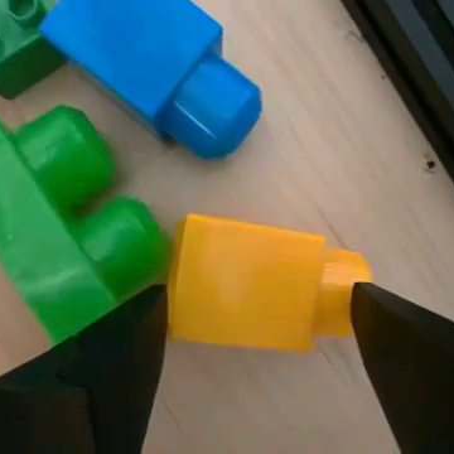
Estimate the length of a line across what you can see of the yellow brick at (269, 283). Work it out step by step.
Actual span ~ 3.1 cm
Endpoints: (260, 349), (278, 229)
Span in pixels = sqrt((278 - 260)**2 + (349 - 229)**2) = 121 px
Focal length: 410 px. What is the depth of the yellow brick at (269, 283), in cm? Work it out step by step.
Distance from the camera = focal length * actual span / span in pixels = 410 * 3.1 / 121 = 10.5 cm
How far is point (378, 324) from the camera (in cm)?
8.9
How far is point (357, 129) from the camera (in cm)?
13.3
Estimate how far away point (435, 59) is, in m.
0.118
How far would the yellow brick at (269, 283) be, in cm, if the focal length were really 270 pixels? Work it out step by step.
Distance from the camera = focal length * actual span / span in pixels = 270 * 3.1 / 121 = 6.9 cm
